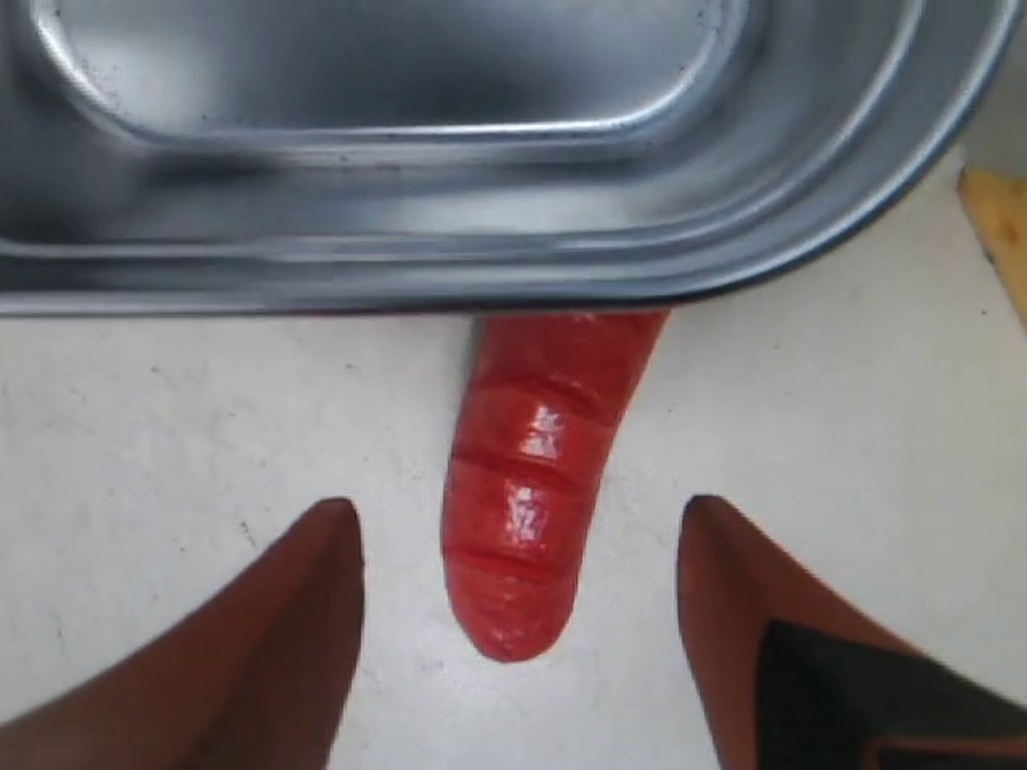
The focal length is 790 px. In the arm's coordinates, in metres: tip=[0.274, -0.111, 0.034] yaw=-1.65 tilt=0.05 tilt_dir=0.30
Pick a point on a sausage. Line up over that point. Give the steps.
Sausage: pixel (554, 377)
Spot straight below the gripper: (522, 518)
Offset right in the image ≈ 0.005 m
Offset up in the image ≈ 0.024 m
Image right, in the arm's axes = (cos(yaw), sin(yaw)) = (cos(-1.65), sin(-1.65)) = (-0.079, -0.997)
Image up, in the arm's axes = (-sin(yaw), cos(yaw)) = (0.997, -0.079)
Move = offset right × image right + offset up × image up = 0.005 × (-0.079, -0.997) + 0.024 × (0.997, -0.079) = (0.024, -0.007) m
Target = tip + move = (0.274, -0.111) + (0.024, -0.007) = (0.298, -0.118) m
Distance to move = √(0.024² + (-0.007)²) = 0.025 m
Lined up before the move (within 0.02 m)? 0.025 ≥ 0.02, so no
